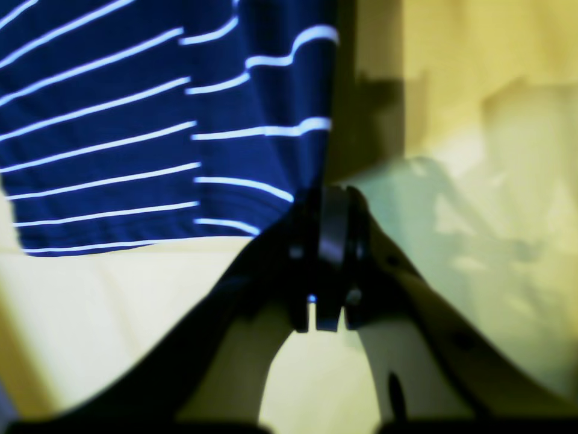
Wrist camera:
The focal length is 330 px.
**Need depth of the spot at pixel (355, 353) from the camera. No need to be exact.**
24 cm

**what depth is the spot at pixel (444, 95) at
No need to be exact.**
16 cm

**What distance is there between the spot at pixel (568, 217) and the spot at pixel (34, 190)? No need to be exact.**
38 cm

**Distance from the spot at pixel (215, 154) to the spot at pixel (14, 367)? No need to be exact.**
45 cm

